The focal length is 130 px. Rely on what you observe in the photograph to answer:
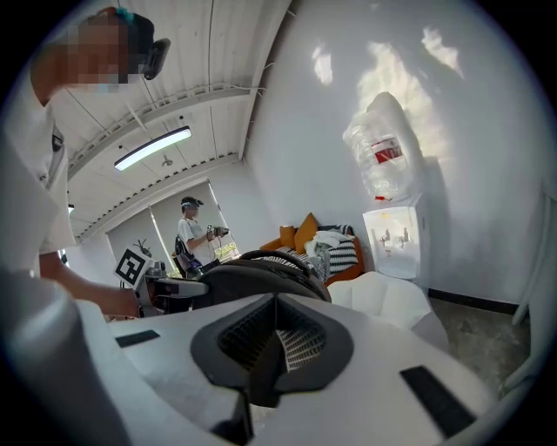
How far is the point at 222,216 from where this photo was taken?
2970 millimetres

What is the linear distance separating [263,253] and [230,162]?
132.58 inches

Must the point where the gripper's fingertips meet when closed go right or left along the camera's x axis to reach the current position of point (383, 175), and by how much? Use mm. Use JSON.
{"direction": "right", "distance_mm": 514}

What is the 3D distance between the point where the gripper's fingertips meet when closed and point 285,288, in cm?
11.5

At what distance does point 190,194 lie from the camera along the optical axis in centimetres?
282.6

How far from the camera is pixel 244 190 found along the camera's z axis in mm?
3066

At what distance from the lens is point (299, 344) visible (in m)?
0.073

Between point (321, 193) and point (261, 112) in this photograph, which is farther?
point (261, 112)

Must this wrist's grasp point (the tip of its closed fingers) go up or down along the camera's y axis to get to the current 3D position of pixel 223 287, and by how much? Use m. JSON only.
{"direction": "down", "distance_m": 0.061}

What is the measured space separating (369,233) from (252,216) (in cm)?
269.9

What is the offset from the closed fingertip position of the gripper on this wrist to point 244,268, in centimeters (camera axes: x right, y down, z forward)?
(-5.8, 2.0, 12.7)

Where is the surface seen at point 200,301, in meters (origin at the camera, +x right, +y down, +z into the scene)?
(-0.164, 0.152, 0.232)

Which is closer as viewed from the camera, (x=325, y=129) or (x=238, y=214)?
(x=325, y=129)

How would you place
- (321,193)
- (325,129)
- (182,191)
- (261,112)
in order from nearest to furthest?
1. (325,129)
2. (321,193)
3. (261,112)
4. (182,191)

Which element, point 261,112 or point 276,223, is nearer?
point 261,112

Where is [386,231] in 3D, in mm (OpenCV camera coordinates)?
(580, 12, 600)

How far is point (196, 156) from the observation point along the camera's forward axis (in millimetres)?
2327

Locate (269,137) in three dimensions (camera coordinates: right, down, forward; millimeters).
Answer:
(-148, -1365, 1734)

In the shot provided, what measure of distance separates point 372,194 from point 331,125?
691 millimetres

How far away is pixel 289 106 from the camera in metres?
1.124

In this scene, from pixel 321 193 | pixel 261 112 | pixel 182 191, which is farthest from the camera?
pixel 182 191

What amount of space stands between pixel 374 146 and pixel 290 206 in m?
1.596

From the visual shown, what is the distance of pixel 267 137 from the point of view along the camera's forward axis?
5.800ft

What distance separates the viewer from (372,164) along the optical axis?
54.3cm

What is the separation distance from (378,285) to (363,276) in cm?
11.5

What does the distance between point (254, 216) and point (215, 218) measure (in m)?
0.959

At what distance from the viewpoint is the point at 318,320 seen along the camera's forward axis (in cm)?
6.6
